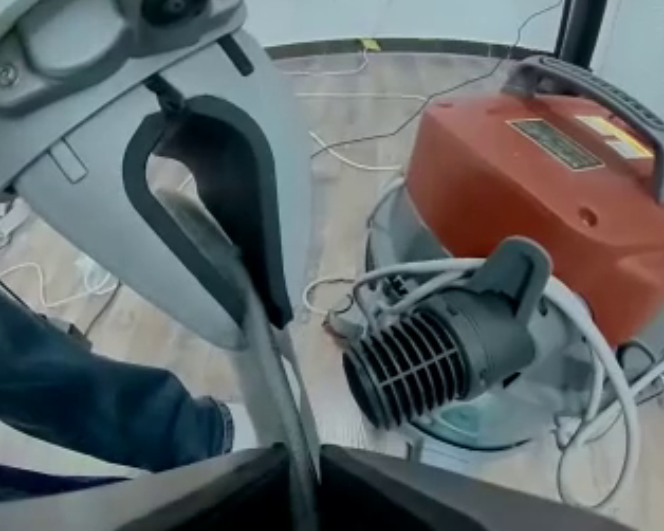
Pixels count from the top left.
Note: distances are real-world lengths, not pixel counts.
Input: Kindly provide the distance between the point at (400,104) and the point at (290,72). Reply in plain English.
Output: I'd say 66 centimeters.
Input: Between the point at (385,214) and the point at (440,199), which is at greater depth? Reply in plain English.
Output: The point at (385,214) is the more distant one.
Input: How far off is the point at (290,72) from whoever took this picture? Reply in plain English.
Output: 149 centimeters or so.
Input: What is the depth value of the point at (400,104)? Reply in plain English.
Output: It's roughly 118 centimeters from the lens.
Input: In this picture, how far from the camera is the point at (153,271)? Reply in plain English.
Output: 9 centimeters from the camera.
Input: Please determine how far apart the point at (538,257) and the point at (434,30) are. Reply in plain English.
Output: Looks like 197 centimeters.
